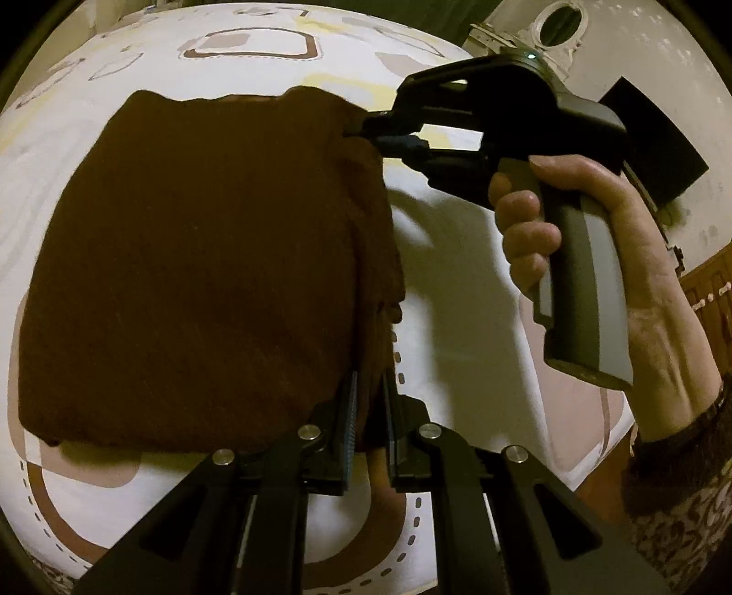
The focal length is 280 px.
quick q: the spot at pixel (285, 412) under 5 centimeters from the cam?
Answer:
No.
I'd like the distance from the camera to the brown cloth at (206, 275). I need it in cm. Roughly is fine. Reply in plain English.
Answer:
From where the picture was taken, the brown cloth at (206, 275) is about 12 centimeters away.
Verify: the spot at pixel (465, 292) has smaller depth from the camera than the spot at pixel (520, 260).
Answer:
No.
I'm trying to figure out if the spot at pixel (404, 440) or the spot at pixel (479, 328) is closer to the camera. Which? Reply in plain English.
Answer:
Between the spot at pixel (404, 440) and the spot at pixel (479, 328), the one that comes first in depth is the spot at pixel (404, 440).
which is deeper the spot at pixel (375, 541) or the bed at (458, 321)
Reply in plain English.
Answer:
Depth comparison of the spot at pixel (375, 541) and the bed at (458, 321): the farther is the bed at (458, 321).
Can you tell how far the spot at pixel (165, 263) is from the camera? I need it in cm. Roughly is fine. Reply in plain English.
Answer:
From the viewpoint of this photo, the spot at pixel (165, 263) is 11 centimeters away.
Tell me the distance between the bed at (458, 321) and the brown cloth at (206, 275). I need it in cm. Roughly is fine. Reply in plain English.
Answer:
The straight-line distance between the bed at (458, 321) and the brown cloth at (206, 275) is 15 centimeters.
